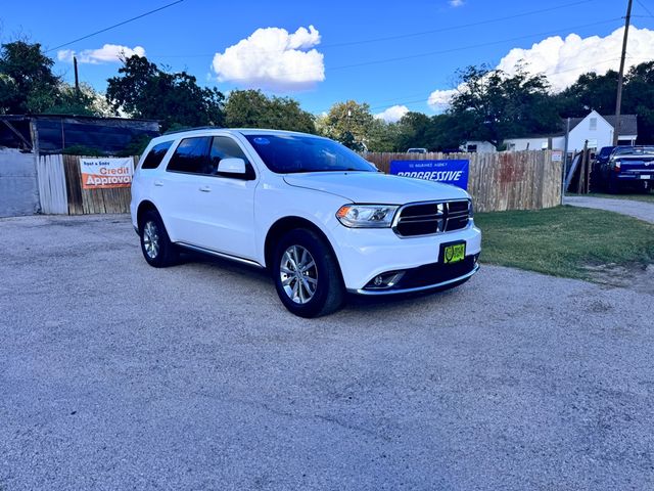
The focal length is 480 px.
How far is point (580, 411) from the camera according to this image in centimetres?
303

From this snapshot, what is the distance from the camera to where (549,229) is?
1012 cm

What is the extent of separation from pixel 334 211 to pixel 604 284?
384cm

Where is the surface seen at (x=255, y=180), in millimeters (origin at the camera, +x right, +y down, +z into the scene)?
(-746, -682, 5078)

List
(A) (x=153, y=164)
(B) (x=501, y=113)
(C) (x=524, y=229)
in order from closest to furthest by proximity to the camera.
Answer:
(A) (x=153, y=164), (C) (x=524, y=229), (B) (x=501, y=113)

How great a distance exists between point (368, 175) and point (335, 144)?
1207 mm

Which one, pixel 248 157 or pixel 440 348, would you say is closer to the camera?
pixel 440 348

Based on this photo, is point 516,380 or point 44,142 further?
point 44,142

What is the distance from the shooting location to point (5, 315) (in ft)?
16.0

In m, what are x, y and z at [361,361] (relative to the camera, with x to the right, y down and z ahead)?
(0.27, 0.90, 3.75)

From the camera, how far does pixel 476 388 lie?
10.9ft

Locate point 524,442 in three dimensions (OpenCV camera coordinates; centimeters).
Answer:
(111, 110, 271)

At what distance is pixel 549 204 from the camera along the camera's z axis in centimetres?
1445

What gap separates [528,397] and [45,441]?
9.68 ft

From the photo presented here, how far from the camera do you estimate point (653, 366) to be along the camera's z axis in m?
3.66

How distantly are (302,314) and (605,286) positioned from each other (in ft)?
12.6

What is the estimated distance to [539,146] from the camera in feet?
171

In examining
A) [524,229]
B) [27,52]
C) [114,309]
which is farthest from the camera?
[27,52]

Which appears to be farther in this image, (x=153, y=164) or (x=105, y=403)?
(x=153, y=164)

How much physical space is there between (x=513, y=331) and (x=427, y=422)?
1834 mm

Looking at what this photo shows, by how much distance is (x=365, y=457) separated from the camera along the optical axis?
258 cm

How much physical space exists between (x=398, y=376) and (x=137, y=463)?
70.9 inches

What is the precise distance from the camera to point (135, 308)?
16.7ft
